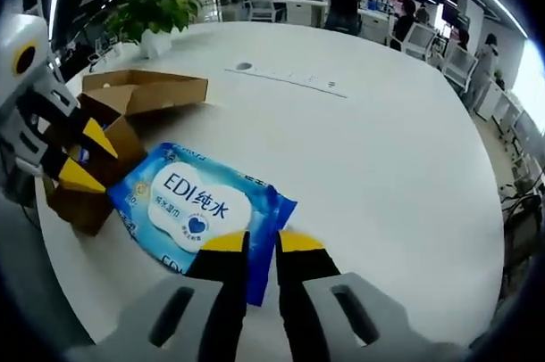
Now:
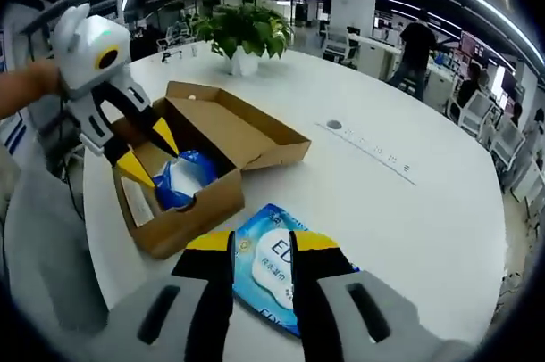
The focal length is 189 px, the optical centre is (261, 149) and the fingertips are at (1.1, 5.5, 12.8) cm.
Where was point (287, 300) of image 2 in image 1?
[185, 239]
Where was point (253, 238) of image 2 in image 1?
[148, 180]
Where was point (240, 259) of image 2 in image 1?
[139, 204]
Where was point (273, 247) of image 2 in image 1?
[166, 183]
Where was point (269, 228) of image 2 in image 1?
[163, 166]
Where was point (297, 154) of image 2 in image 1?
[192, 95]
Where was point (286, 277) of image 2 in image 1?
[181, 213]
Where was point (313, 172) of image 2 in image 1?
[222, 111]
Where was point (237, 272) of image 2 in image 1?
[135, 218]
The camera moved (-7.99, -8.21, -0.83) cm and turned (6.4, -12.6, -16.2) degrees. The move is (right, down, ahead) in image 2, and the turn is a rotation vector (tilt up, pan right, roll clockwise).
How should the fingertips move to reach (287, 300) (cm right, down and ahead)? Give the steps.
In image 1: (185, 239)
Lens distortion: too large to triangulate
Depth by eye ≈ 14.7 cm
Right of the camera ≈ 2.7 cm
Down from the camera ≈ 15.6 cm
From the fingertips = (right, down, depth) − fingertips = (2.7, 15.6, 14.7) − (1.1, 5.5, 12.8) = (1.6, 10.1, 1.9) cm
Between the fingers? no
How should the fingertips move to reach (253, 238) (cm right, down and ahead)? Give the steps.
In image 1: (148, 180)
Lens distortion: too large to triangulate
Depth by eye ≈ 20.5 cm
Right of the camera ≈ -1.0 cm
Down from the camera ≈ 10.6 cm
From the fingertips = (right, down, depth) − fingertips = (-1.0, 10.6, 20.5) − (1.1, 5.5, 12.8) = (-2.1, 5.1, 7.7) cm
Between the fingers? no
